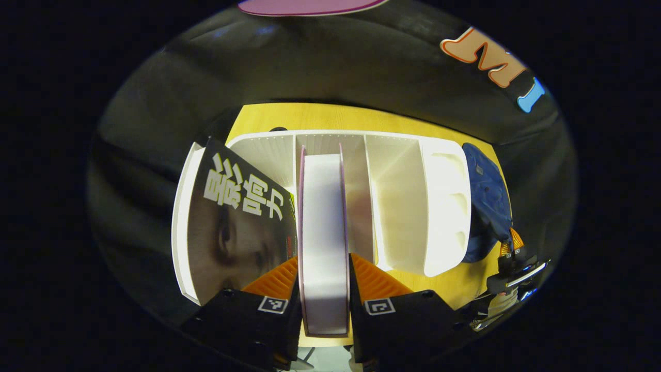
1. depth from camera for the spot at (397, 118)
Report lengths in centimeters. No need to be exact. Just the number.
41
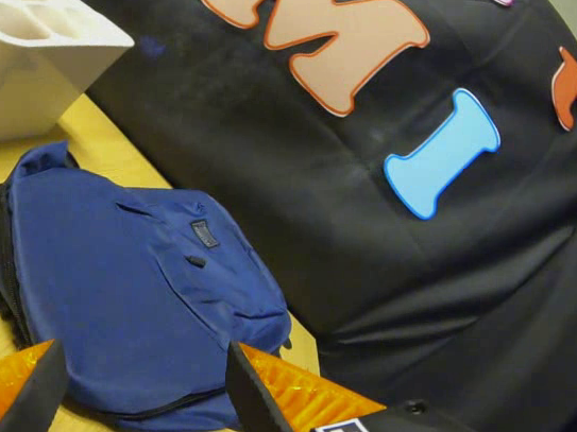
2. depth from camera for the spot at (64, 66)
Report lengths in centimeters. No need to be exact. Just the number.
25
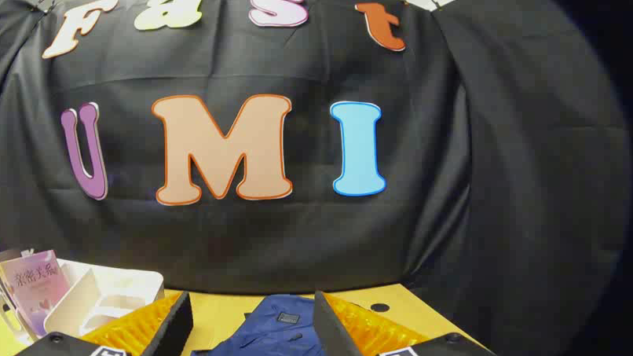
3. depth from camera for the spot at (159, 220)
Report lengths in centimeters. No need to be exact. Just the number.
58
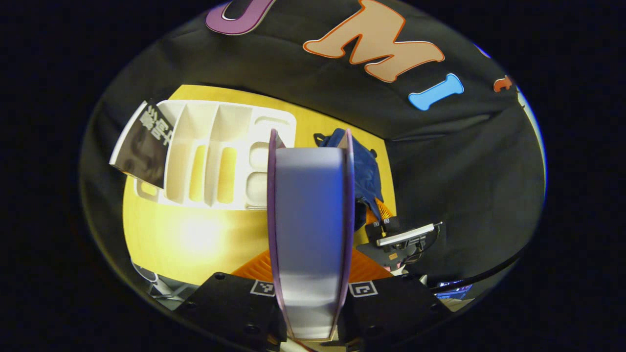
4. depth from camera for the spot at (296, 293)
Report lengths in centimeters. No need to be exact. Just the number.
7
